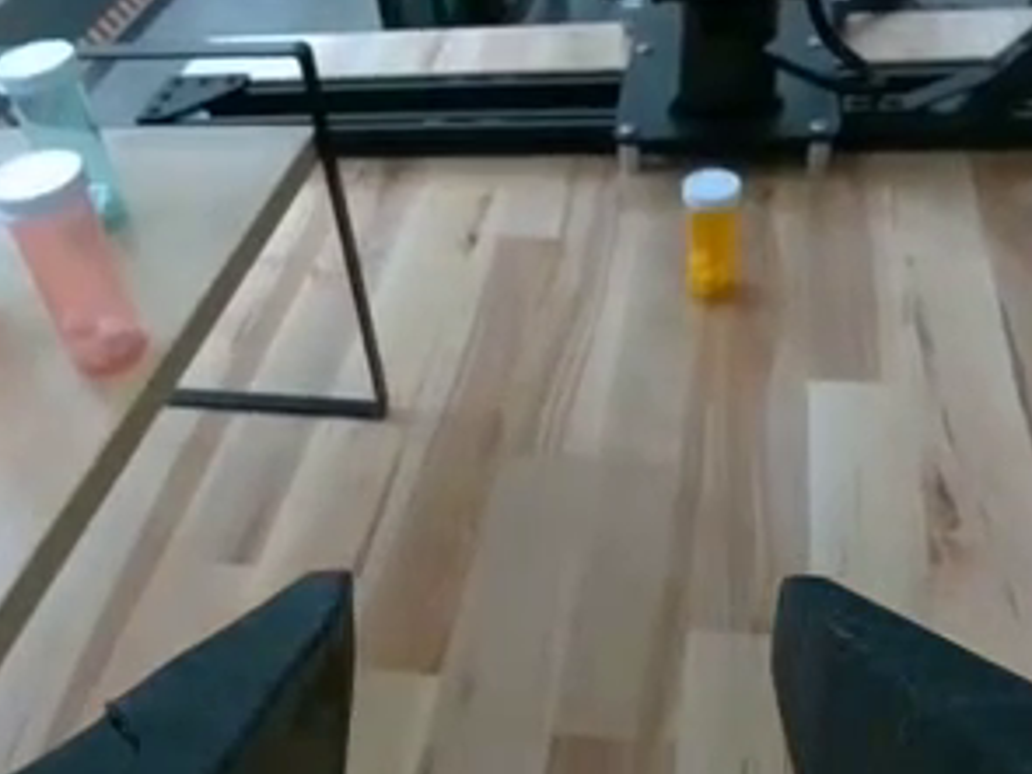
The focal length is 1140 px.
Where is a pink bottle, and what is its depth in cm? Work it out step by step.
Pixel: (36, 183)
Edge pixels: (22, 155), (129, 368)
Size in pixels = √((129 - 22)² + (368 - 155)²) = 238 px
True size ≈ 6.6 cm
Distance from the camera = focal length · true size / size in pixels = 1140 · 6.6 / 238 = 31.6 cm
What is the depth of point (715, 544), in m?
0.45
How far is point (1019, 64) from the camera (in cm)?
60.1
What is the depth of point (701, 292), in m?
0.56
